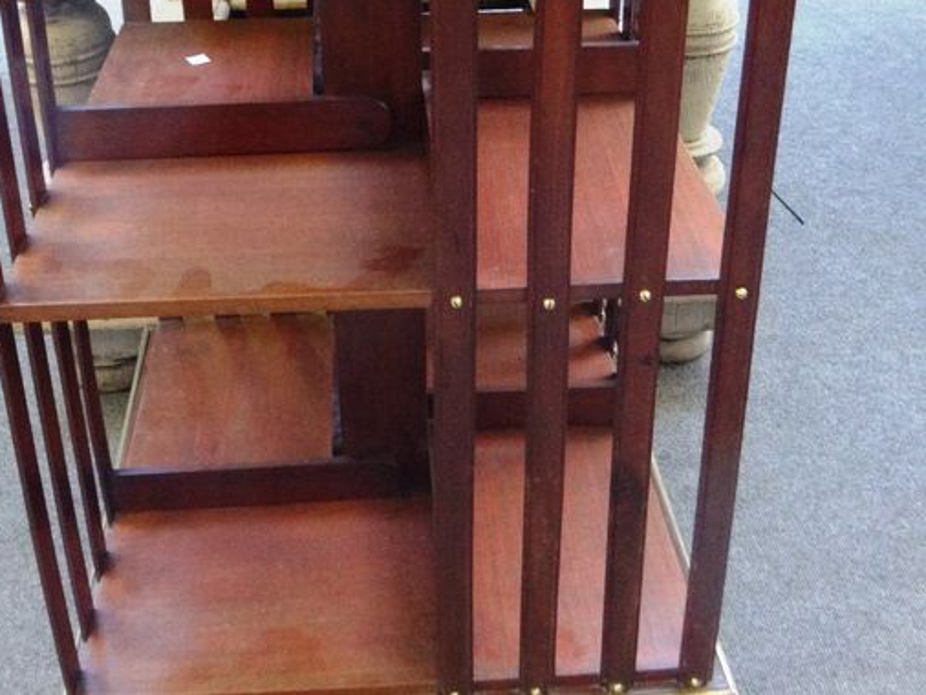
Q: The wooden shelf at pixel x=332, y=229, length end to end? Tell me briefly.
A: That's around 17.1 inches.
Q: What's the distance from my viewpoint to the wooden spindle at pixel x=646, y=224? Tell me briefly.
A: The depth is 45.6 inches.
